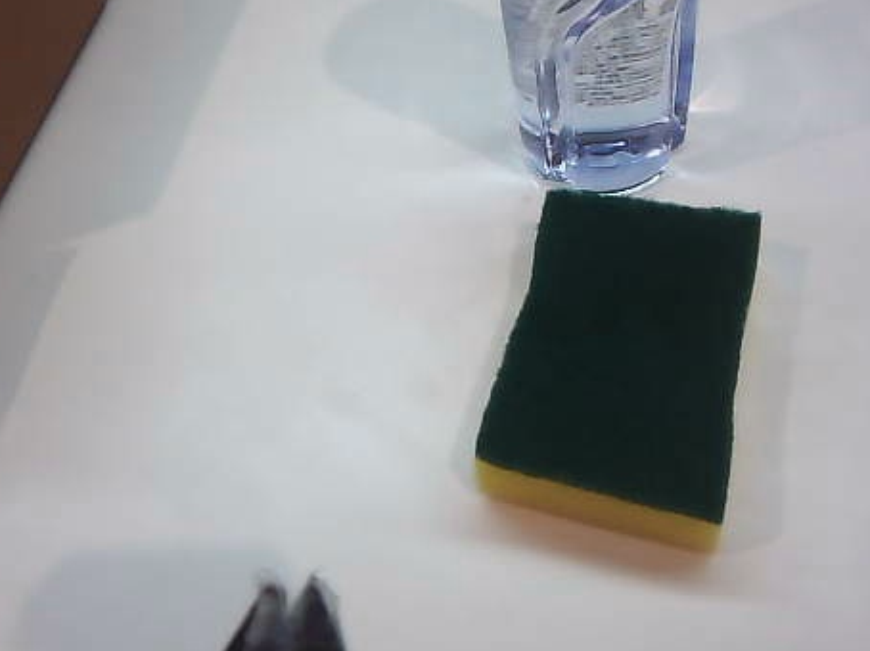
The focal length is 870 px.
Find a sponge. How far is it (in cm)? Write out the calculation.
Pixel: (608, 420)
Edges: (594, 523), (636, 200)
Apparent size = sqrt((636 - 594)^2 + (523 - 200)^2) = 326 px
Actual size: about 10.4 cm
Depth = focal length * actual size / apparent size = 870 * 10.4 / 326 = 27.8 cm
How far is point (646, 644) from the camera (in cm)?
24.1
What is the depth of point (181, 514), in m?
0.29
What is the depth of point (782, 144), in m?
0.32
